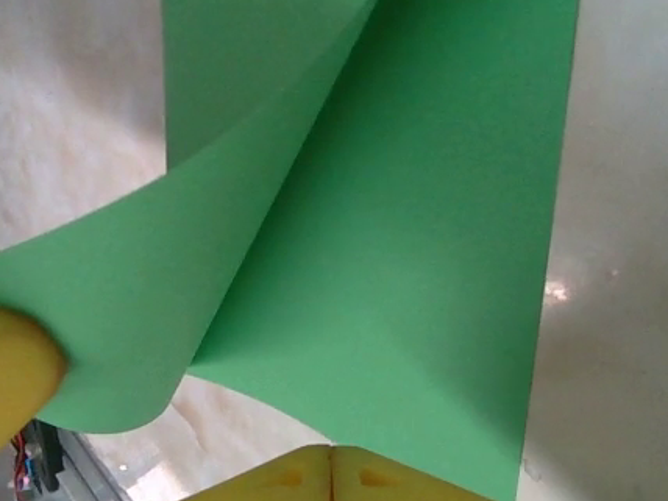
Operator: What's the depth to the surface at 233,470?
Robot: Roughly 182 mm from the viewpoint.
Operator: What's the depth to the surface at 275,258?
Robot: Roughly 133 mm from the viewpoint.
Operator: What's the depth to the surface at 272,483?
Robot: Roughly 78 mm from the viewpoint.
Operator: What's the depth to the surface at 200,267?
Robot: Roughly 98 mm from the viewpoint.
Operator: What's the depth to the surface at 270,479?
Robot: Roughly 79 mm from the viewpoint.
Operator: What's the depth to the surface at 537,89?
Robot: Roughly 81 mm from the viewpoint.
